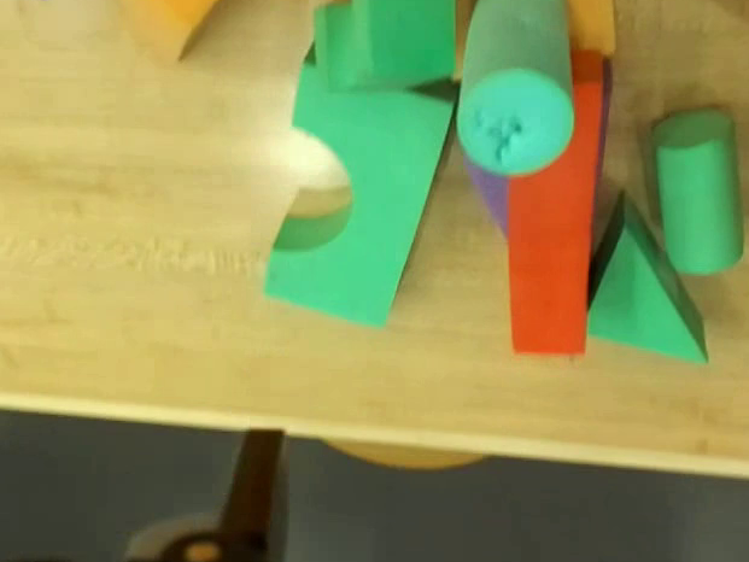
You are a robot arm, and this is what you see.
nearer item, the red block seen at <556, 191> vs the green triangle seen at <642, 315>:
red block
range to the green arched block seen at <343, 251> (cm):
47.9
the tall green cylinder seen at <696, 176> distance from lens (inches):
16.1
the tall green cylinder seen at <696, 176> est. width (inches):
1.4
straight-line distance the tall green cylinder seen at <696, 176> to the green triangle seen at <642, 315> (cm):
8.4
